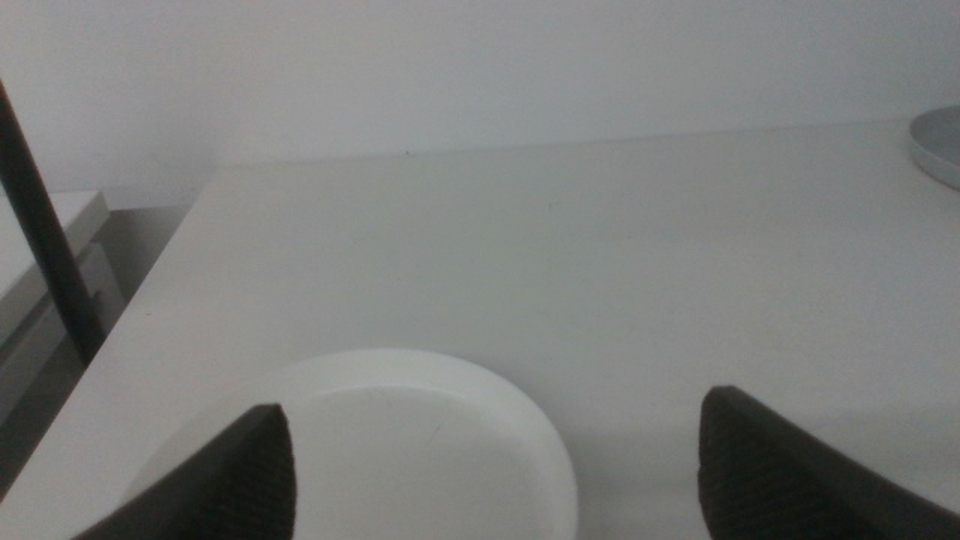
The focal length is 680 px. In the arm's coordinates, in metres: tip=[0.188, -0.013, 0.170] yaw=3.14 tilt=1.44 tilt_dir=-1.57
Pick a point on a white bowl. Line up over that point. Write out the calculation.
White bowl: at (399, 450)
Spot straight below the gripper: below the image
Gap right in the image ≈ -0.048 m
Gap up in the image ≈ 0.142 m
Image right, in the arm's axes = (cos(yaw), sin(yaw)) = (cos(3.14), sin(3.14)) = (-1.000, 0.002)
Image up, in the arm's axes = (-sin(yaw), cos(yaw)) = (-0.002, -1.000)
Move = gap right × image right + gap up × image up = -0.048 × (-1.000, 0.002) + 0.142 × (-0.002, -1.000) = (0.048, -0.142) m
New position = tip + move = (0.188, -0.013) + (0.048, -0.142) = (0.236, -0.155) m
Distance to move = √(0.048² + (-0.142)²) = 0.150 m
Lined up before the move (within 0.02 m)? 0.150 ≥ 0.02, so no
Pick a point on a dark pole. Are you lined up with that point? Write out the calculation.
Dark pole: at (47, 224)
Spot straight below the gripper: below the image
Gap right in the image ≈ -0.249 m
Gap up in the image ≈ 0.263 m
Image right, in the arm's axes = (cos(yaw), sin(yaw)) = (cos(3.14), sin(3.14)) = (-1.000, 0.002)
Image up, in the arm's axes = (-sin(yaw), cos(yaw)) = (-0.002, -1.000)
Move = gap right × image right + gap up × image up = -0.249 × (-1.000, 0.002) + 0.263 × (-0.002, -1.000) = (0.248, -0.263) m
New position = tip + move = (0.188, -0.013) + (0.248, -0.263) = (0.436, -0.276) m
Distance to move = √(0.248² + (-0.263)²) = 0.361 m
Lined up (within 0.02 m)? 0.361 ≥ 0.02, so no
